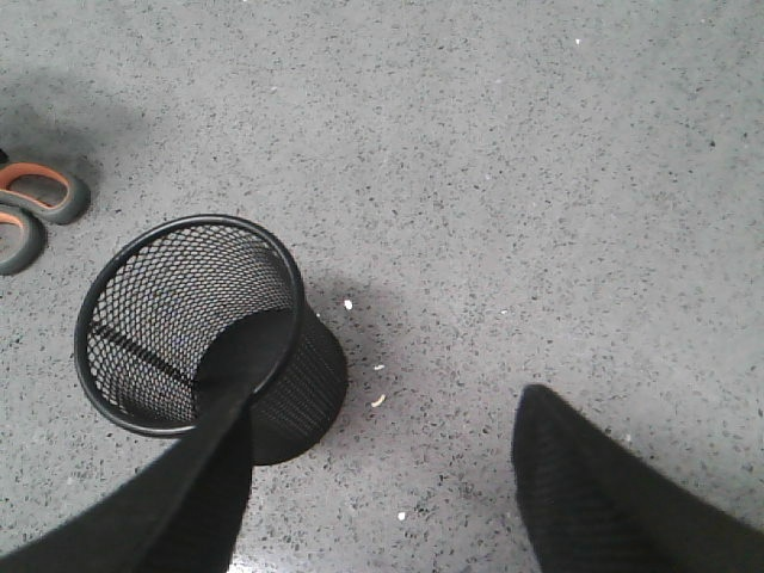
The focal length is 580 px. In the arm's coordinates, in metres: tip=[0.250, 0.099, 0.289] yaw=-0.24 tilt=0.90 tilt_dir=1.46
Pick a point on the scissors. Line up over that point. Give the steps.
Scissors: at (22, 205)
Spot straight below the gripper: (455, 534)
Gap right in the image: about -0.254 m
Gap up in the image: about 0.202 m
Image right, in the arm's axes = (cos(yaw), sin(yaw)) = (cos(-0.24), sin(-0.24)) = (0.971, -0.238)
Image up, in the arm's axes = (-sin(yaw), cos(yaw)) = (0.238, 0.971)
Move = gap right * image right + gap up * image up = -0.254 * (0.971, -0.238) + 0.202 * (0.238, 0.971) = (-0.199, 0.257) m
Goal = tip + move = (0.250, 0.099) + (-0.199, 0.257) = (0.051, 0.356) m
Length of the move = sqrt((-0.199)^2 + 0.257^2) = 0.325 m
Lined up already (within 0.02 m)? 0.325 >= 0.02, so no
